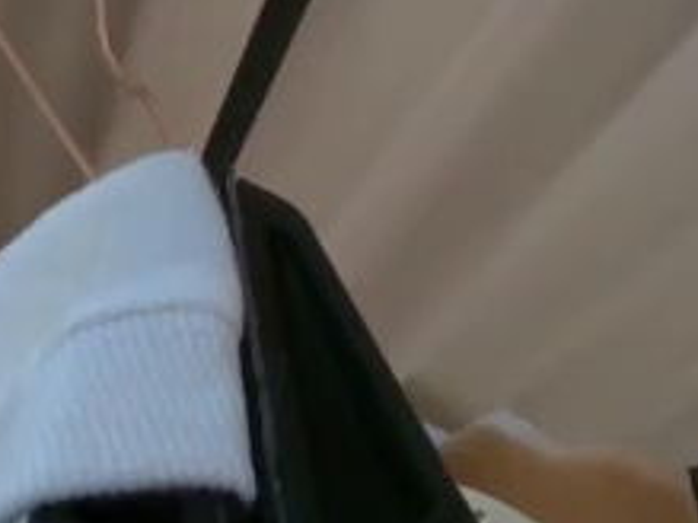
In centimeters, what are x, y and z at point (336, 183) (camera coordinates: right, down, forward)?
(-1.4, -6.9, 94.4)

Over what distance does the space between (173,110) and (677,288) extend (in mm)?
615

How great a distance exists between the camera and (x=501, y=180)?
3.195ft

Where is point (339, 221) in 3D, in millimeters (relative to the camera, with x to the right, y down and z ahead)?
(-11, -37, 994)

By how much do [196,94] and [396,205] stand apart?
0.26 m

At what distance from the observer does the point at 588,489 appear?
1611 millimetres

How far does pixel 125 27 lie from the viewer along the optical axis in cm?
75.3

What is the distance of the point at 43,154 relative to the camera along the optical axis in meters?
0.92

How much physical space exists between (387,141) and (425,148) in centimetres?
5.0

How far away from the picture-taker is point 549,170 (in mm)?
946

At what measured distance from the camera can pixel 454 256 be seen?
1.08 metres

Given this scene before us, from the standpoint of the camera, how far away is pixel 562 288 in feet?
3.85

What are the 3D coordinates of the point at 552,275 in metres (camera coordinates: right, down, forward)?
(0.205, 0.016, 1.143)

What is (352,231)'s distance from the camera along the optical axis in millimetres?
1021

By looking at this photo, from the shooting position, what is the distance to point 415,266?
1111mm
